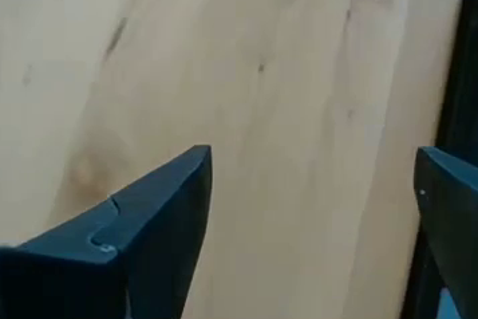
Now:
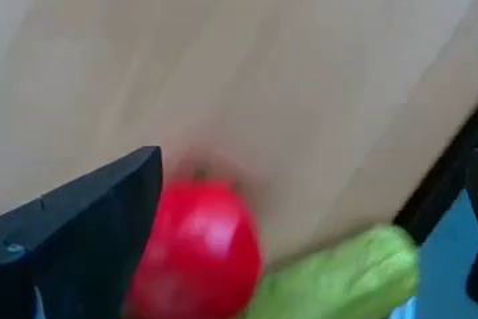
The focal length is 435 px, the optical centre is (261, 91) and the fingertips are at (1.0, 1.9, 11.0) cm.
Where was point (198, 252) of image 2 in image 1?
out of view
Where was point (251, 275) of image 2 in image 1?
out of view
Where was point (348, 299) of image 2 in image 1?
out of view
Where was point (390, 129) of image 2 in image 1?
[351, 288]
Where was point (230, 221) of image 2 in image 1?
out of view
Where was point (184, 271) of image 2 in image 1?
out of view
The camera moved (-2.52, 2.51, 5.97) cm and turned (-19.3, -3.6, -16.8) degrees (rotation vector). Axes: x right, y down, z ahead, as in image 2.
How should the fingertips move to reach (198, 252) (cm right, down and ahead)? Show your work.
In image 1: out of view, so can't triangulate
Depth: about 20.7 cm
Right of the camera = (x - centre x) * depth / focal length = (198 - 261) * 20.7 / 435 = -3.0 cm
Down from the camera = (y - centre y) * depth / focal length = (252 - 91) * 20.7 / 435 = 7.7 cm
From the fingertips = (right, down, depth) - fingertips = (-3.0, 7.7, 20.7) - (1.0, 1.9, 11.0) = (-4.0, 5.8, 9.7) cm
If I closed now, would that point be between the fingertips? no
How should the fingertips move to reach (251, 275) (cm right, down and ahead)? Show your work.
In image 1: out of view, so can't triangulate
Depth: about 22.9 cm
Right of the camera = (x - centre x) * depth / focal length = (251 - 261) * 22.9 / 435 = -0.5 cm
Down from the camera = (y - centre y) * depth / focal length = (275 - 91) * 22.9 / 435 = 9.7 cm
From the fingertips = (right, down, depth) - fingertips = (-0.5, 9.7, 22.9) - (1.0, 1.9, 11.0) = (-1.5, 7.8, 11.9) cm
If I closed now, would that point be between the fingertips? no
